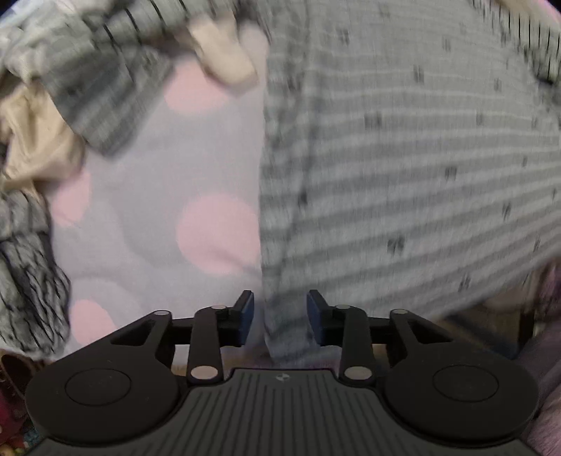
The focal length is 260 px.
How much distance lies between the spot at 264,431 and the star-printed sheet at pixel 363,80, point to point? I can't find the star-printed sheet in this picture.
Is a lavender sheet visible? yep
